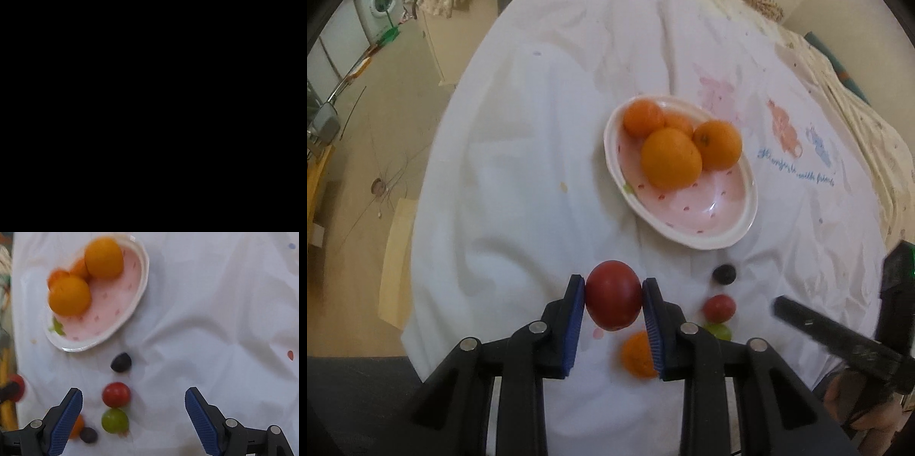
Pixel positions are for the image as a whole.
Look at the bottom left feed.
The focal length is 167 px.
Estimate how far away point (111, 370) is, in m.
0.20
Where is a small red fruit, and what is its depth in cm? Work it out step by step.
Pixel: (116, 394)
Opposite edges: (116, 381), (116, 407)
Span in the image = 407 − 381 = 26 px
True span ≈ 2.8 cm
Depth = focal length × true span / span in the image = 167 × 2.8 / 26 = 18.0 cm
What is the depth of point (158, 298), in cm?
18.7
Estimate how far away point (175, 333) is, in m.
0.17
